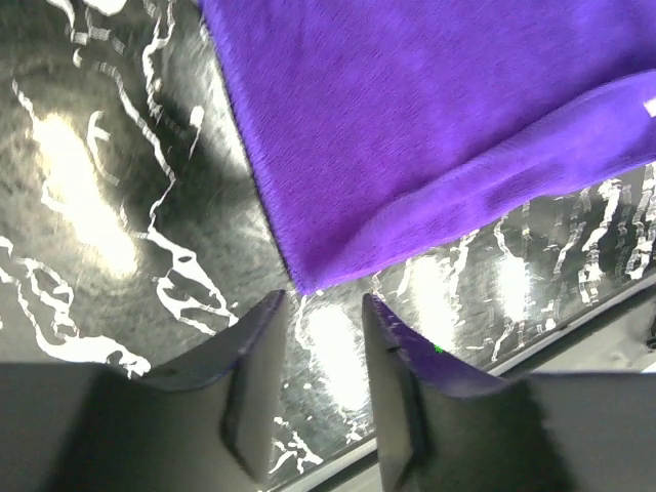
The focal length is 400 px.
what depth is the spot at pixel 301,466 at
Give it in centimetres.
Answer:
It's roughly 29.3 centimetres from the lens.
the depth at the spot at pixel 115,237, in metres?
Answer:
I'd say 0.173 metres.
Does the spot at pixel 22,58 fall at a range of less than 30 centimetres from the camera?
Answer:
Yep.
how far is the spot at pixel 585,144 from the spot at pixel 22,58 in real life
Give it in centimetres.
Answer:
28.2 centimetres
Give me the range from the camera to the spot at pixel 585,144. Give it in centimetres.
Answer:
Roughly 24.1 centimetres.
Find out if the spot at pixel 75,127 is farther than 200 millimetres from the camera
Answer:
Nope.
